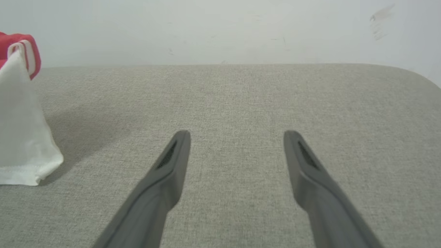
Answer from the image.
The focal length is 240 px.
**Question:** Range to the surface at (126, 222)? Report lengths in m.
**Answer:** 0.064 m

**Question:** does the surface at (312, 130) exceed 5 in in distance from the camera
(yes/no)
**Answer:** yes

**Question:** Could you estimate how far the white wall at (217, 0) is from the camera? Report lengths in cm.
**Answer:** 49.7 cm

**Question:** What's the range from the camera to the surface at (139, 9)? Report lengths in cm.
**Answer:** 52.6 cm

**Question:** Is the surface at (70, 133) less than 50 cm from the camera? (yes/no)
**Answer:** yes

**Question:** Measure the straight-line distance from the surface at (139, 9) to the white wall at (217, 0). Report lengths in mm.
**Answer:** 173 mm

